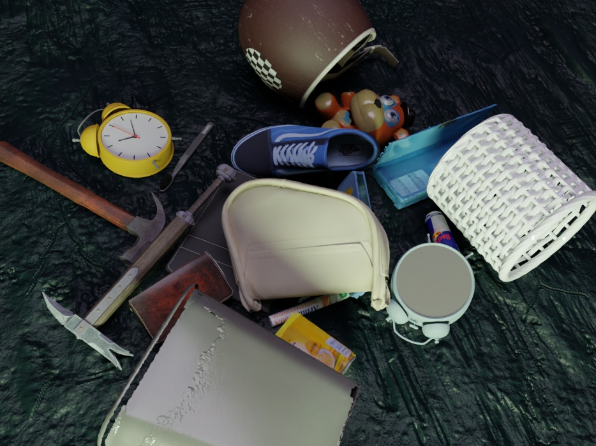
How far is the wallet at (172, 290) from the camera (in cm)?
78.0
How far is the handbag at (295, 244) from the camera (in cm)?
81.8
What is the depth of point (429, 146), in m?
0.946
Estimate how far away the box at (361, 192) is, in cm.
88.4
